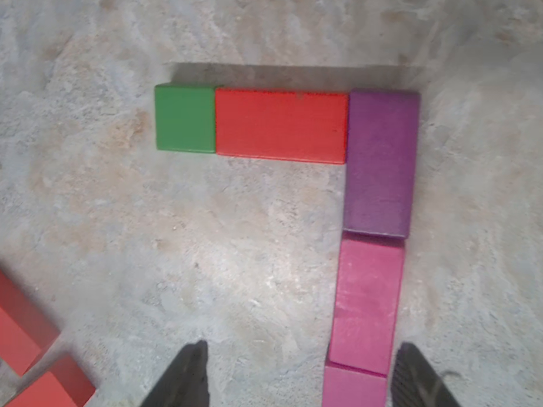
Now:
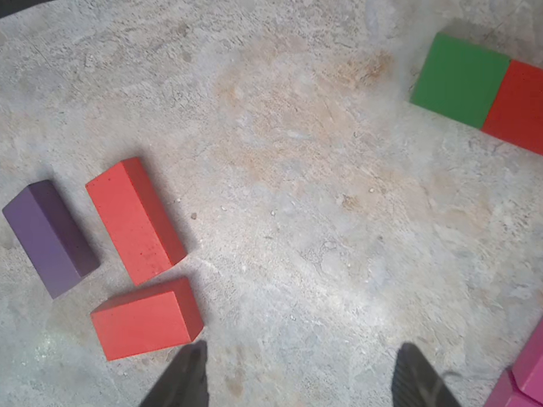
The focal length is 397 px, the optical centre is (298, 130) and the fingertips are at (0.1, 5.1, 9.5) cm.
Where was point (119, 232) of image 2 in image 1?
out of view
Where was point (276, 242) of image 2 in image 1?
[122, 297]
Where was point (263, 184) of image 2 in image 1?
[94, 251]
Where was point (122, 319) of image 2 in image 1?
out of view
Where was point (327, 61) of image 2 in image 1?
[101, 132]
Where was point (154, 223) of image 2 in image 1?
[17, 316]
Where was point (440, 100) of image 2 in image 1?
[178, 140]
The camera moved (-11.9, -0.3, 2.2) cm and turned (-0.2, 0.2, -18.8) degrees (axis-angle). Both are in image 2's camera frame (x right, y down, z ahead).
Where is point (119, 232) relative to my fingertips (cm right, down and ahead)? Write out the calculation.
Same point in image 1: out of view, so can't triangulate
Estimated depth: about 22.3 cm
Right of the camera: about -10.0 cm
Down from the camera: about 5.3 cm
From the fingertips = (right, down, depth) - fingertips = (-10.0, 5.3, 22.3) - (0.1, 5.1, 9.5) = (-10.1, 0.2, 12.8) cm
If I closed now, would that point be between the fingertips? no
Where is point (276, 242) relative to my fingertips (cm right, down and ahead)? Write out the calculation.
Same point in image 1: (122, 297)
Lens distortion: small
With the camera's turn undone = (122, 297) rotated by (0.2, -0.2, 18.8) degrees = (76, 230)
Disparity in x = 76 - 276 = -200 px
Pixels from centre = 76 - 298 = -222 px
Depth = (focal length * move right - pixels from centre * move ahead) / disparity = (397 * (-11.9) - (-222) * 2.2) / (-200) = (-4724.3 - (-488.4)) / (-200) = -4235.9 / (-200) = 21.2 cm
Right of the camera: about -1.2 cm
Down from the camera: about 5.6 cm
From the fingertips = (right, down, depth) - fingertips = (-1.2, 5.6, 21.2) - (0.1, 5.1, 9.5) = (-1.3, 0.5, 11.7) cm
If I closed now, would that point be between the fingertips? no
